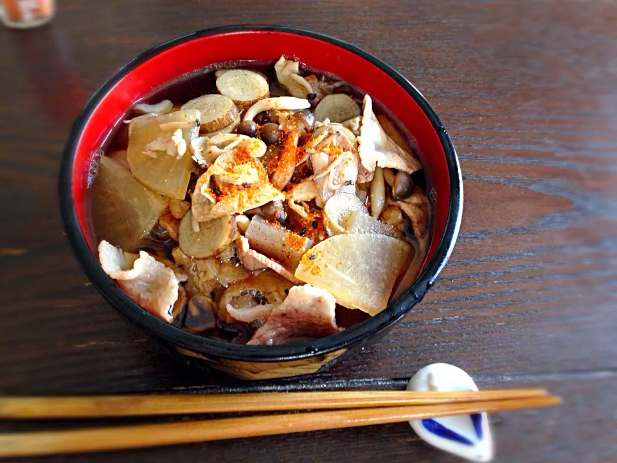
Input: Along the viewing direction, how far away is the surface at <425, 193>? Don't use digits.
Output: Twenty-seven centimetres.
Input: I'm trying to figure out if the surface at <2, 66> or the black bowl rim at <245, 350> is closer to the camera. Which?
Output: The black bowl rim at <245, 350>.
Input: Has the sliced daikon radish at <356, 268> got more than 30 centimetres of space between it and the camera?
Output: No.
Input: Estimate the camera's range to the surface at <167, 126>. Don't use digits.
Output: Twenty-five centimetres.
